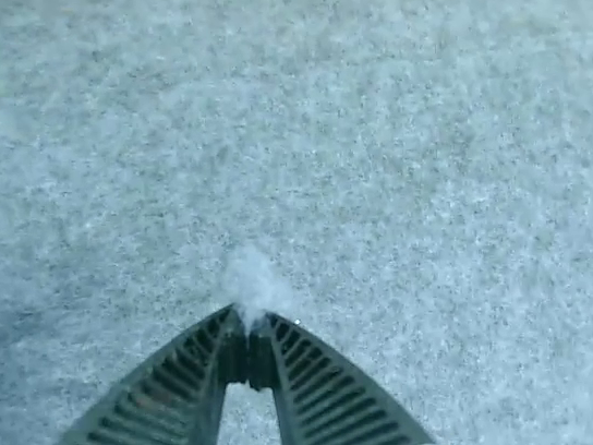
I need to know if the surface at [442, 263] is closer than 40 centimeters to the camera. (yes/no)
Yes.
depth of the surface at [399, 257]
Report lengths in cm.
The surface at [399, 257] sits about 22.2 centimeters away.
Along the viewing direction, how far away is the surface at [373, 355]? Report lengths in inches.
8.2 inches, roughly.
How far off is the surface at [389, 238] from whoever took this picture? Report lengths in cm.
Estimated at 22.3 centimeters.
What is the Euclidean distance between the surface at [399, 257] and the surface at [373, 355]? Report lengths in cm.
My estimate is 4.4 centimeters.
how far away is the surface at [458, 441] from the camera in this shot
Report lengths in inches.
The camera is 8.3 inches from the surface at [458, 441].
